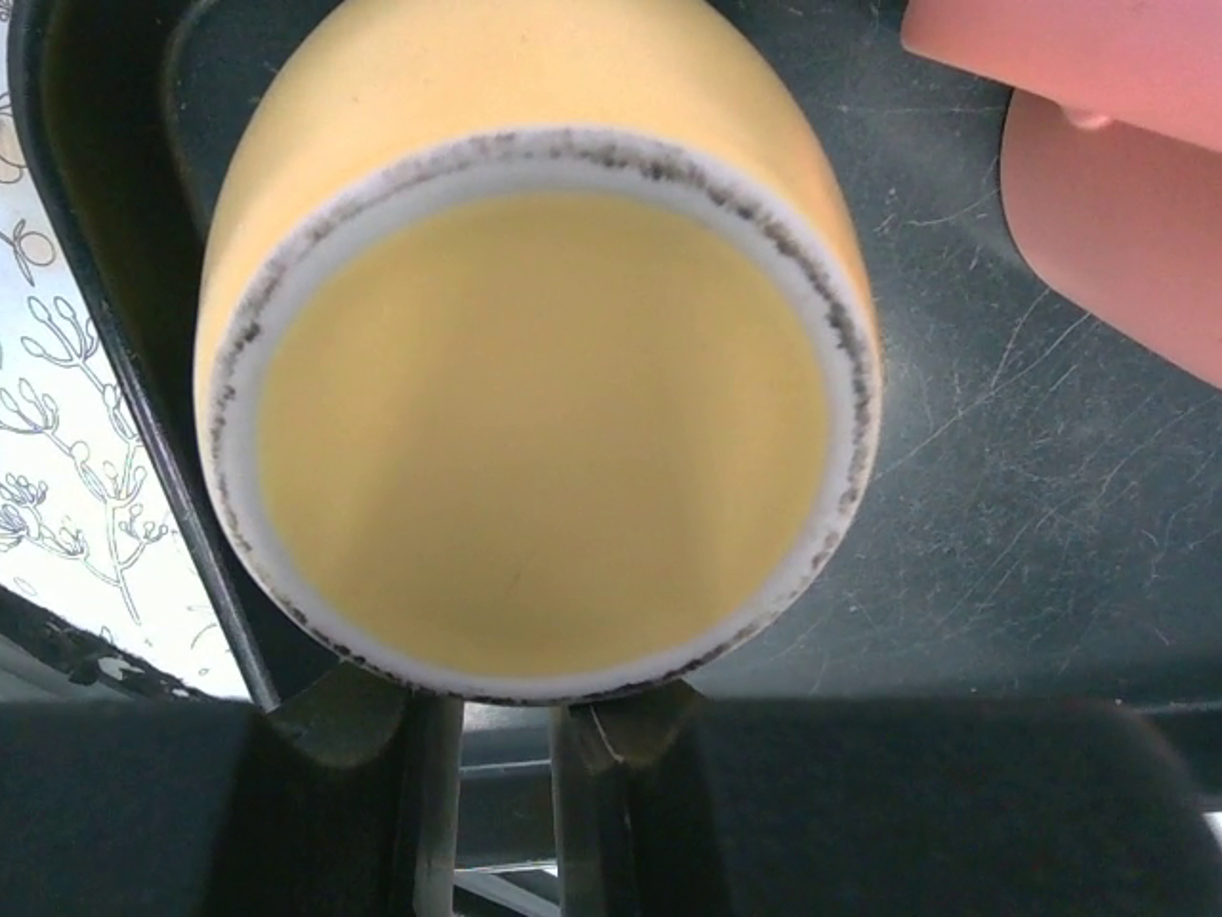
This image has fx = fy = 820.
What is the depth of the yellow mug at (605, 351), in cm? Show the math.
True span ≈ 5.4 cm
Endpoints: (197, 351), (877, 351)
Apparent span = 877 − 197 = 680 px
Distance = focal length × true span ÷ apparent span = 820 × 5.4 ÷ 680 = 6.5 cm
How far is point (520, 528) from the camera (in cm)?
7.0
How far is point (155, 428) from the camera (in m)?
0.155
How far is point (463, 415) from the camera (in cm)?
6.4
